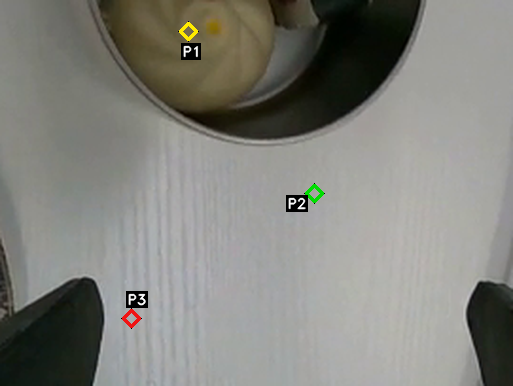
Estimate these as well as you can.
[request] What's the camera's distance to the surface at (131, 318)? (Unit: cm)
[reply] 30
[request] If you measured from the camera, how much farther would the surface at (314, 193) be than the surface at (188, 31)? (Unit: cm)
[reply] 7
